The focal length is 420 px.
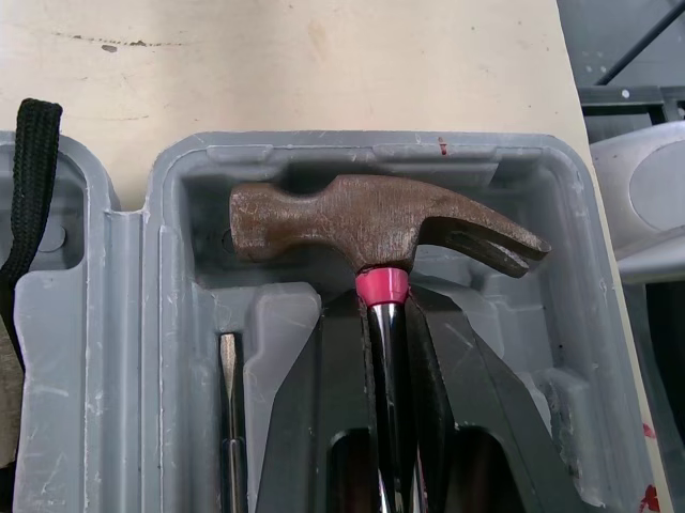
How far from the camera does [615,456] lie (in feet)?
0.358

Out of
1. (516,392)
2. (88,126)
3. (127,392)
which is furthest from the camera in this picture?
(88,126)

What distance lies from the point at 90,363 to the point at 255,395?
0.038 meters

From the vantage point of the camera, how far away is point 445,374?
6.6 cm

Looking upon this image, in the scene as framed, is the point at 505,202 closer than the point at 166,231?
No

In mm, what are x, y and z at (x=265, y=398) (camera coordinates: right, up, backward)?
(-19, -33, -101)

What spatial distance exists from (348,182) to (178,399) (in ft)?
0.208

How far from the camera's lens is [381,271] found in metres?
0.093

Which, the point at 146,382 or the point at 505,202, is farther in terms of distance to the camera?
the point at 505,202

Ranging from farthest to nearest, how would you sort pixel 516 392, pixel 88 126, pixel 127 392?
pixel 88 126 > pixel 127 392 > pixel 516 392

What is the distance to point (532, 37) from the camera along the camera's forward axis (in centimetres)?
15.5

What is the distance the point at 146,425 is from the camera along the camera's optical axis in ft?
0.303

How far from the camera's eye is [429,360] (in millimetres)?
70

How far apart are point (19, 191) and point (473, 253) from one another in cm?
10.8

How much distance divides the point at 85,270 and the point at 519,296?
0.115m

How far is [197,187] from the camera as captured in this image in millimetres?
106

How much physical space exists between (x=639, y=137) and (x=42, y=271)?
0.290 meters

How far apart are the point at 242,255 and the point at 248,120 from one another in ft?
0.175

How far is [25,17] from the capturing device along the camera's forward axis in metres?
0.125

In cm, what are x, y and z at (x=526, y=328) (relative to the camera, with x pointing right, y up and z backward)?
(5.2, -2.0, -12.2)

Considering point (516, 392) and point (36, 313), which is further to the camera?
point (36, 313)

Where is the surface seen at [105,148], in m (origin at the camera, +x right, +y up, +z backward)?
(-0.070, 0.032, -0.121)

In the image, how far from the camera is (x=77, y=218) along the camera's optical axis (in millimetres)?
104
